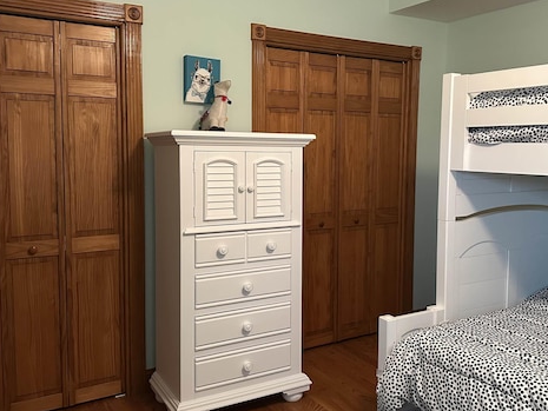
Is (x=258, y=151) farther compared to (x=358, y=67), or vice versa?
(x=358, y=67)

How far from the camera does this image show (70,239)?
2.74 meters

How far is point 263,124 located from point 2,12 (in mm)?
1380

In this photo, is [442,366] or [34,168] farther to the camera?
[34,168]

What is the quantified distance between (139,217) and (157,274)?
0.31 meters

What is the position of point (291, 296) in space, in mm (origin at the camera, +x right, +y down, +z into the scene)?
(91, 457, 2787)

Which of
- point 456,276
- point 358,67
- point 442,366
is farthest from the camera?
point 358,67

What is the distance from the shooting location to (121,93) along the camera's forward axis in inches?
109

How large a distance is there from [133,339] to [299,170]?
1.24m

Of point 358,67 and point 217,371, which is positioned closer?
point 217,371

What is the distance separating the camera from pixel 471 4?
129 inches

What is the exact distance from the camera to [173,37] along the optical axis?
2.84 m

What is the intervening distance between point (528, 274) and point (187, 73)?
209 centimetres

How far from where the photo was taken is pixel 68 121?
2672 mm

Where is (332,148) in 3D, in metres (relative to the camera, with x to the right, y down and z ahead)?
(0.37, -0.36, 3.44)

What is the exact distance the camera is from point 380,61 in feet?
11.7

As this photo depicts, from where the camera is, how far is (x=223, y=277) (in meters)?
2.59

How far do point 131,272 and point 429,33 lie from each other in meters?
2.52

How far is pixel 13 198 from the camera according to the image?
2.61 metres

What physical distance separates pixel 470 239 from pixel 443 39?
1.80 meters

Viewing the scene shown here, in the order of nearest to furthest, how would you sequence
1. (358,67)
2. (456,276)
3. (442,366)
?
(442,366), (456,276), (358,67)

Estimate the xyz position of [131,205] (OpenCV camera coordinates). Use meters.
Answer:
(-0.72, 0.00, 2.83)

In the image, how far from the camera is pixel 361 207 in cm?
360
